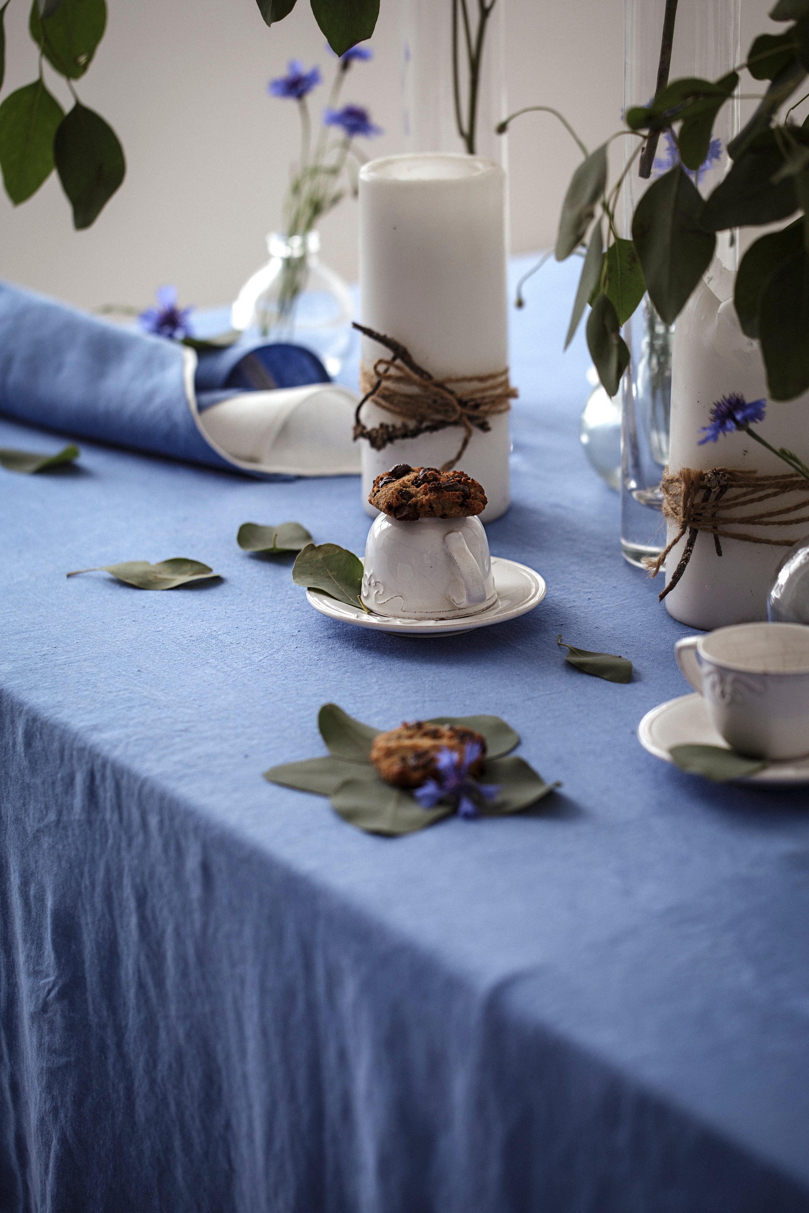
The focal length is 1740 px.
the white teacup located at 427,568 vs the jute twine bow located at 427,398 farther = jute twine bow
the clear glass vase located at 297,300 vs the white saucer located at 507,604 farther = clear glass vase
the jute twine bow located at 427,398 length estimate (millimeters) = 87
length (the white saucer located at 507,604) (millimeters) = 118
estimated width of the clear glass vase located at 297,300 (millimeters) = 87
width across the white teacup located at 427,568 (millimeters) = 63
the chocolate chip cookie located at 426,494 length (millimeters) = 57
